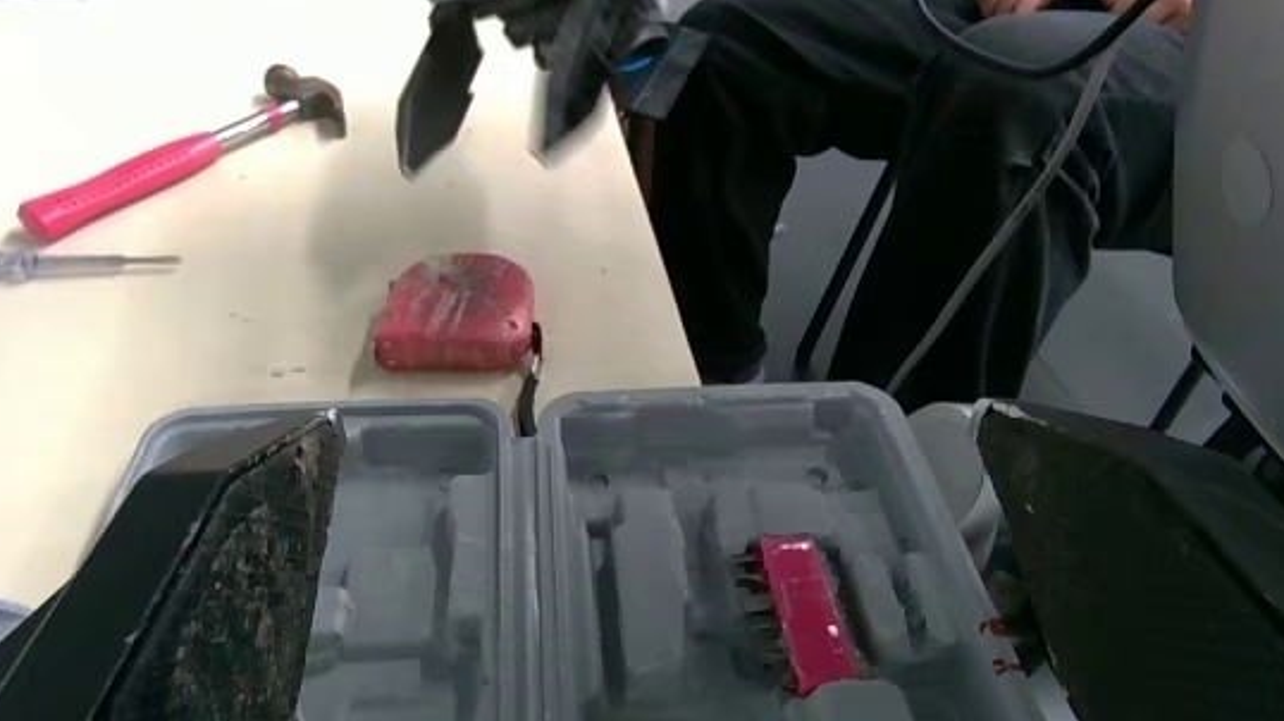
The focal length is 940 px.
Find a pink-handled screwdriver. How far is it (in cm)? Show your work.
Pixel: (299, 96)
Endpoints: (20, 206), (336, 90)
Span in the image = √((336 - 20)² + (206 - 90)²) = 337 px
True span ≈ 16.4 cm
Depth = focal length · true span / span in the image = 940 · 16.4 / 337 = 45.7 cm
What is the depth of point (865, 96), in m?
1.061
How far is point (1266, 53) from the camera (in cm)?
19.9
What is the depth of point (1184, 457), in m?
0.076
